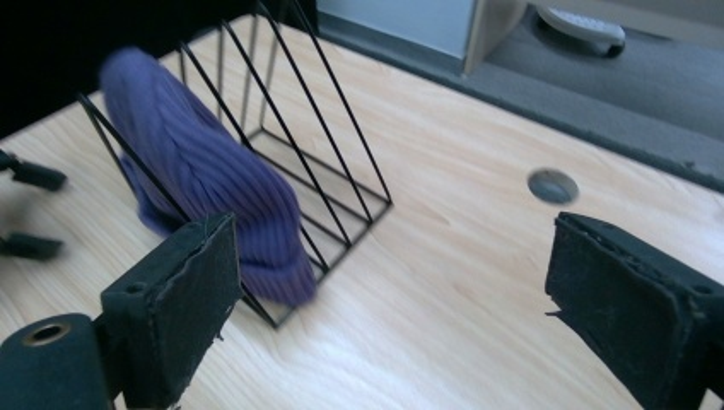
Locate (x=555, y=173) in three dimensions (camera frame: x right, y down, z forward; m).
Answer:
(0.203, -0.033, 0.385)

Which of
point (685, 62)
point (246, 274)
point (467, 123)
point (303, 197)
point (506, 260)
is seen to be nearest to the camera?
point (246, 274)

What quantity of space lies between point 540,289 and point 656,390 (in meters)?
0.264

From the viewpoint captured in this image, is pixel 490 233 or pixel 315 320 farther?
pixel 490 233

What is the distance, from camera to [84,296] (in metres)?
0.316

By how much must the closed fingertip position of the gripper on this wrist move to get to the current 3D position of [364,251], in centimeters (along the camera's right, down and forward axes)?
(-0.6, 3.6, 22.2)

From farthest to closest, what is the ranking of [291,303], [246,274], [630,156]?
1. [630,156]
2. [291,303]
3. [246,274]

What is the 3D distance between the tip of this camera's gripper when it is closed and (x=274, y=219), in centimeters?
14.3

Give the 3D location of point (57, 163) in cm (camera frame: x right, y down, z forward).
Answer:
(-34.8, -4.7, 42.1)

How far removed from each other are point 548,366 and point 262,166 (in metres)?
0.246

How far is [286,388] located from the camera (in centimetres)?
26.6

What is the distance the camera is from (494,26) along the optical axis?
146.2 cm

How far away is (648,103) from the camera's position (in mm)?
1332

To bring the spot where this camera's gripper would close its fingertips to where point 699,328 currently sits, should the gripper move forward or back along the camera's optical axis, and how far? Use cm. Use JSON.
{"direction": "back", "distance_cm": 5.6}

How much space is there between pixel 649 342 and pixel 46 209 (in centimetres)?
48.9

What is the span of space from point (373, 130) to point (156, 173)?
0.266 metres

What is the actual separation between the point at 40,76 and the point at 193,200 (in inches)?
56.17

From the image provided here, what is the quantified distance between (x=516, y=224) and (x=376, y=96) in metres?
0.239

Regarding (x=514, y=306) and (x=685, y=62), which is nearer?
(x=514, y=306)

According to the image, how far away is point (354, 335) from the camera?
0.944 ft

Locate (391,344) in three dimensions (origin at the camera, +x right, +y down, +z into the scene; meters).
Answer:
(0.023, 0.107, 0.283)

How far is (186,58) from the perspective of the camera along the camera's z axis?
546 millimetres

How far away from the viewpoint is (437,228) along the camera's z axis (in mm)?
347

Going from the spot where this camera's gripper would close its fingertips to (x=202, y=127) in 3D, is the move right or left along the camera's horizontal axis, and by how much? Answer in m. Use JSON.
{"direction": "left", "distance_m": 0.097}

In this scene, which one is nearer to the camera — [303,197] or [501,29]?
[303,197]

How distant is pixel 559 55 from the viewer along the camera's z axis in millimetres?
1541

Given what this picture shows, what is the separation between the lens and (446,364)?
27.3 cm
